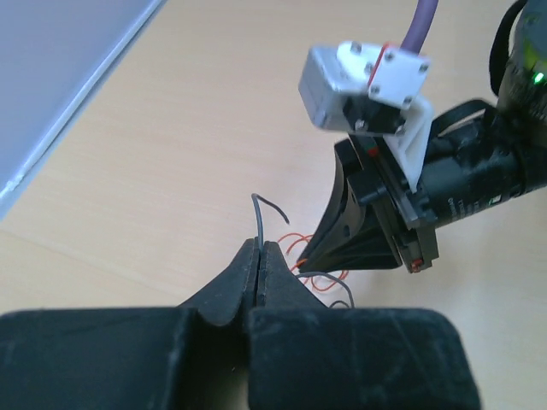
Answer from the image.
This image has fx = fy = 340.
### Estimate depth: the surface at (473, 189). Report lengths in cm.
18.8 centimetres

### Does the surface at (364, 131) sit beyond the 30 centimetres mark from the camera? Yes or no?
no

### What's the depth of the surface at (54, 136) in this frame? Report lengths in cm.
53.7 centimetres

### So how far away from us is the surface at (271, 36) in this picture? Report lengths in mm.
561 millimetres

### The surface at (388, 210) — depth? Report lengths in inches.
7.6 inches

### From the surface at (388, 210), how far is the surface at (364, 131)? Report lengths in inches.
2.3 inches

